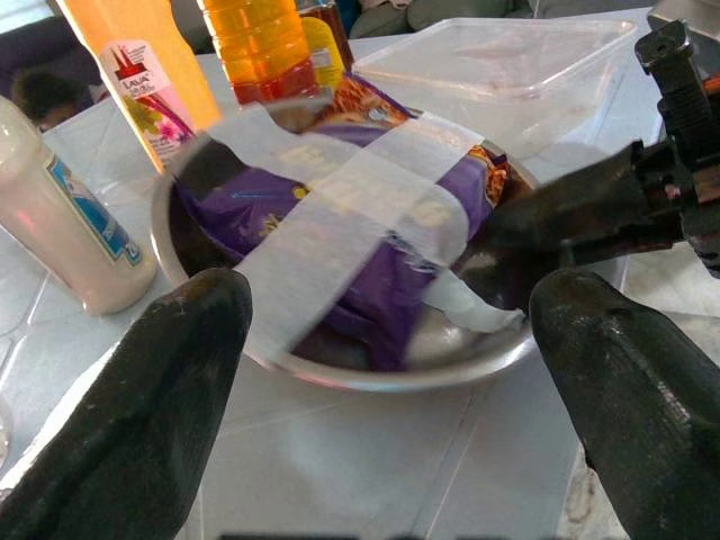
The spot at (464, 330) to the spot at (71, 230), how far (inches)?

That's roughly 7.7 in.

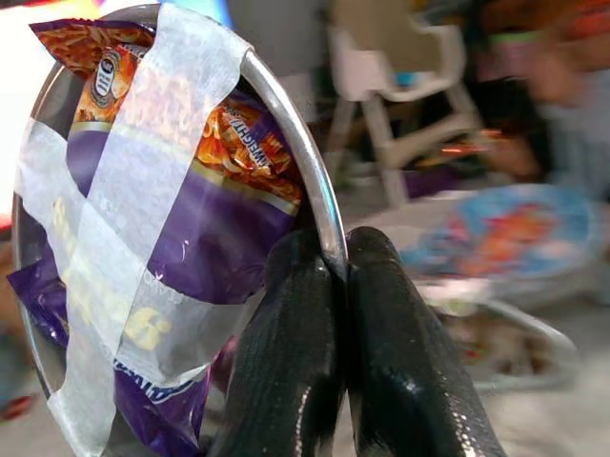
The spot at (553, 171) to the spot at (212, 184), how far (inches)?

That's roughly 45.7 in.

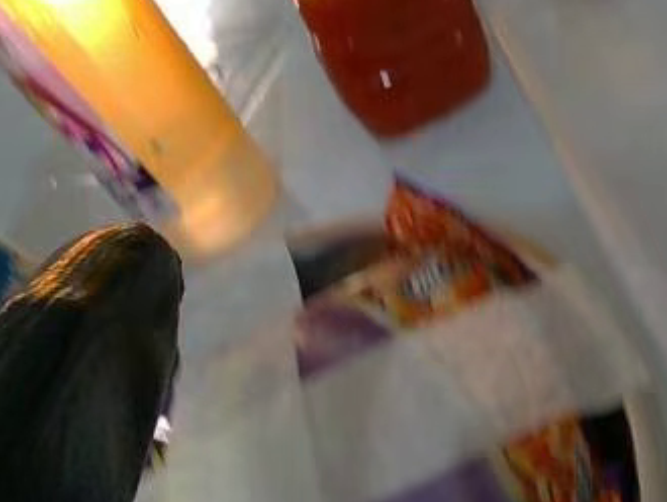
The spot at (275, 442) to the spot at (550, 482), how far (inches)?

That's roughly 2.1 in.

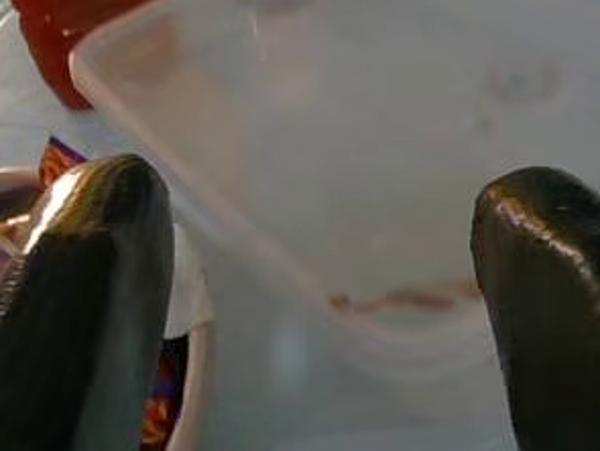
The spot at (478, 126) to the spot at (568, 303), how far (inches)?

That's roughly 6.8 in.

